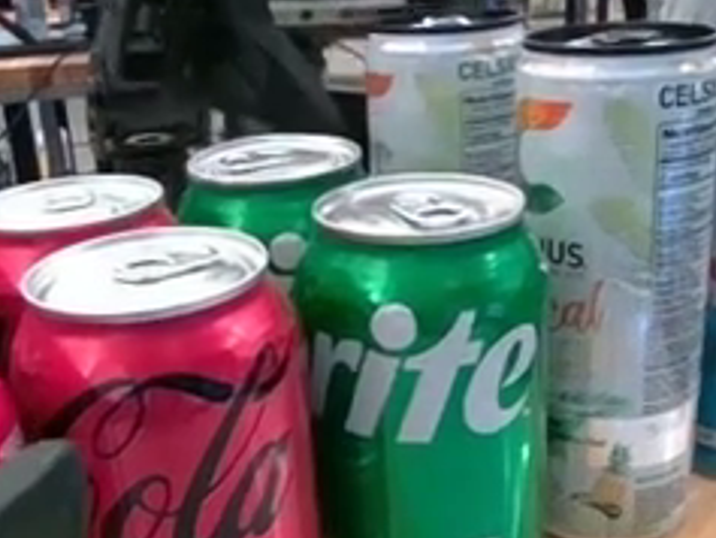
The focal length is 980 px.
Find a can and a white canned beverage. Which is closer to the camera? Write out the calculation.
Can: at (424, 279), depth ≈ 23.3 cm
White canned beverage: at (445, 61), depth ≈ 27.8 cm
Compare the depths: 23.3 < 27.8
Closer: can
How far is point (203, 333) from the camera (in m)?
0.202
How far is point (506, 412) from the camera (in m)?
0.251
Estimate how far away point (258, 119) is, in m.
0.374
